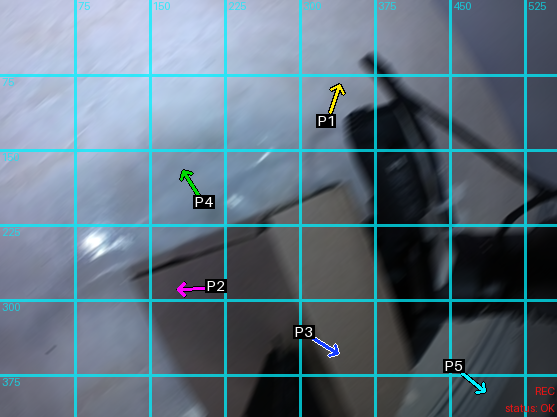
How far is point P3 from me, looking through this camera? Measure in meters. 0.092 m
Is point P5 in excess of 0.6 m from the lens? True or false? False
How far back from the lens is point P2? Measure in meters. 0.126 m
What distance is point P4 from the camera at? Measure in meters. 0.197 m
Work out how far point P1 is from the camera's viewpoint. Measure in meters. 0.268 m
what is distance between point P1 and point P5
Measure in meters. 0.414 m
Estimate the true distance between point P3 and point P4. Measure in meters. 0.151 m
